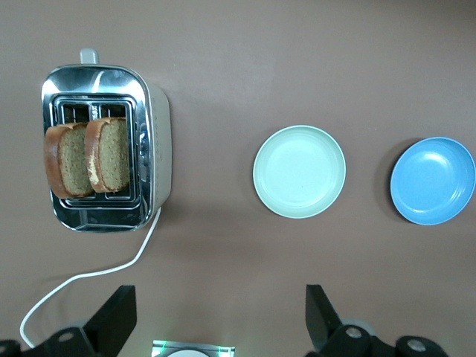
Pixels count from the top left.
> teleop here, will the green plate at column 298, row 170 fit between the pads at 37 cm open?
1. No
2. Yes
2
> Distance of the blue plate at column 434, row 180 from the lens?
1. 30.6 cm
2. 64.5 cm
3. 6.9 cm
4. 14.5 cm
2
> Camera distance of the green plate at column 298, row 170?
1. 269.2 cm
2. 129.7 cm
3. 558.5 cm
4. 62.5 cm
4
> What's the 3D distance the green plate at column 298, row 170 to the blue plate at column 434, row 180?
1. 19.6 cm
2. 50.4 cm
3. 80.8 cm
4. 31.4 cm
4
